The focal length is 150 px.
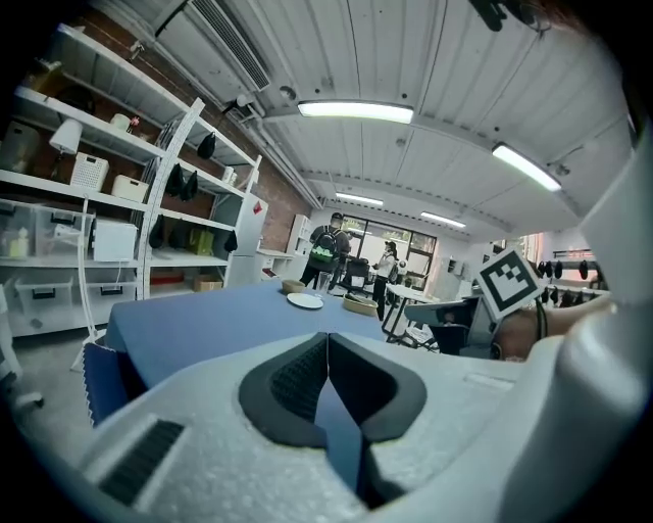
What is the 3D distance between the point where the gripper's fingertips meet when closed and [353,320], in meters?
0.497

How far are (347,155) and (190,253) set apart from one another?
2.972 m

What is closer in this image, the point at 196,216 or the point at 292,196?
the point at 196,216

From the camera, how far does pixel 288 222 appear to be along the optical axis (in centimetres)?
414.1

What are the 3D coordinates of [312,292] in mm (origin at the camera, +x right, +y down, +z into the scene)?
(-72, 177, 799)

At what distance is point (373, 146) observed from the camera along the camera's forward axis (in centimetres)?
216.1

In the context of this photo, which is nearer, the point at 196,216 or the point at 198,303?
the point at 198,303

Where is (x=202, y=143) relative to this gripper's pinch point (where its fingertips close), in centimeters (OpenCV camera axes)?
(-109.1, -106.6, 83.1)

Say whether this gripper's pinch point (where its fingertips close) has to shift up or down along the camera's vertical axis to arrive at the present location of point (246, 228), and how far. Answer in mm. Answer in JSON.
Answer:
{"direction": "up", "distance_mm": 463}

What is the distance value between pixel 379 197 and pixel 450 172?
2.126 meters

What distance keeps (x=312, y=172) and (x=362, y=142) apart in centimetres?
175.3

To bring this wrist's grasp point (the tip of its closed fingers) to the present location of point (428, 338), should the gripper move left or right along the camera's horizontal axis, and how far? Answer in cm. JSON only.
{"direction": "right", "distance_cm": 105.6}

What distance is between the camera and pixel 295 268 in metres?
3.780

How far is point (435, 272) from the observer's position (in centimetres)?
430.8

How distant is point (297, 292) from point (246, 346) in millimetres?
430

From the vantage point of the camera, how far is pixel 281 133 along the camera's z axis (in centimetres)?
228.6

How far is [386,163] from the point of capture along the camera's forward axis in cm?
252.1

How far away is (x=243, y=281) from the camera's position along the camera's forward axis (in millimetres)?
2112

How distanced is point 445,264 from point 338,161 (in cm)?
432.8

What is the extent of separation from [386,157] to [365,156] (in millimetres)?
374

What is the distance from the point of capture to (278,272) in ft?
10.808

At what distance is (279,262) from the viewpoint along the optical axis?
130.41 inches

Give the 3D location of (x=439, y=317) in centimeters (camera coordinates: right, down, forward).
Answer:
(15.4, 8.0, 17.7)

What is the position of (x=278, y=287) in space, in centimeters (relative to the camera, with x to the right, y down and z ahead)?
(-23.5, 13.9, 72.6)

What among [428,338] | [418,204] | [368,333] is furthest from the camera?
[418,204]

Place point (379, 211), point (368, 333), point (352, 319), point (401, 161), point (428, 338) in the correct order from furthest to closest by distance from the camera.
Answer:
point (379, 211) > point (401, 161) > point (428, 338) > point (352, 319) > point (368, 333)

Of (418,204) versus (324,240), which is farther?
(418,204)
